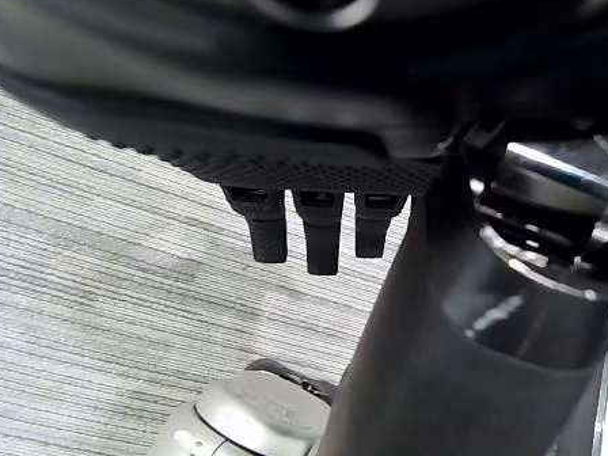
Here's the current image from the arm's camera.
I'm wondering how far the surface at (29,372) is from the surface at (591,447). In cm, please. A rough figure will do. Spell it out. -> seventy-one centimetres
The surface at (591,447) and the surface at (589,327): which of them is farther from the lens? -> the surface at (591,447)
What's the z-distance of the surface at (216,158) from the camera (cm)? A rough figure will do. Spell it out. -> seven centimetres
